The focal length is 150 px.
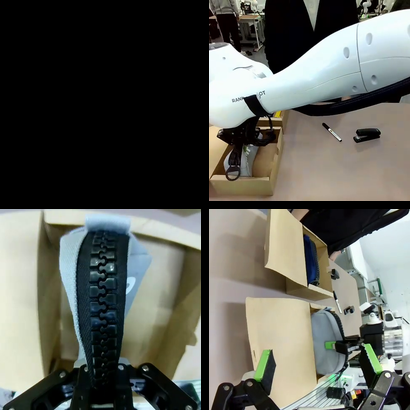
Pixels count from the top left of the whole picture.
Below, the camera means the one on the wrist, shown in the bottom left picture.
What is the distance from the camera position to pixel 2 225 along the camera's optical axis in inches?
4.57

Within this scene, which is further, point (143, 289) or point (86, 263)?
point (143, 289)

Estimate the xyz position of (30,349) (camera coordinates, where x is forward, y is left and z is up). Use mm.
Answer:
(165, 84, -49)

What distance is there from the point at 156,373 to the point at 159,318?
0.166 m

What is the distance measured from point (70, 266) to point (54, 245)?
0.103 m

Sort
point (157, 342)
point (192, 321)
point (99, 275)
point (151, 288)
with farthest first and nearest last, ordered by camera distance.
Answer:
point (157, 342), point (151, 288), point (192, 321), point (99, 275)

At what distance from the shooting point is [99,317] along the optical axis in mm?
76

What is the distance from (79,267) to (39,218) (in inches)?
3.57

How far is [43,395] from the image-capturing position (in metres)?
0.079

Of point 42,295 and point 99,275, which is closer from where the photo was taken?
point 99,275

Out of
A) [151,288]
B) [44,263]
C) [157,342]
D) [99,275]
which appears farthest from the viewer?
[157,342]

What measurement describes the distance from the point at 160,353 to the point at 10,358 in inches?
9.69

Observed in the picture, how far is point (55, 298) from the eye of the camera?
0.679 ft

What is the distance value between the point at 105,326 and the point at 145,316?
182mm

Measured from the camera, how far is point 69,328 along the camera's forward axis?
0.256m

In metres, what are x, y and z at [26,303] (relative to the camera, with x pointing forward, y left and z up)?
(0.146, 0.077, 0.006)

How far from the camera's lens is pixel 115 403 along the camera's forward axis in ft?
0.234

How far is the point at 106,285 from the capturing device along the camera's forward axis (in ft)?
0.240

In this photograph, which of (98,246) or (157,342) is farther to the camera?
(157,342)

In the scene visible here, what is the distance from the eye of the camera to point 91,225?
0.083 m

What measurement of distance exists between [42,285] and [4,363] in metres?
0.127

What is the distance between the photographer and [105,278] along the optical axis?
0.238ft

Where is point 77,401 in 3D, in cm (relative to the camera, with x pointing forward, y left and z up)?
(7.3, 1.2, -5.1)
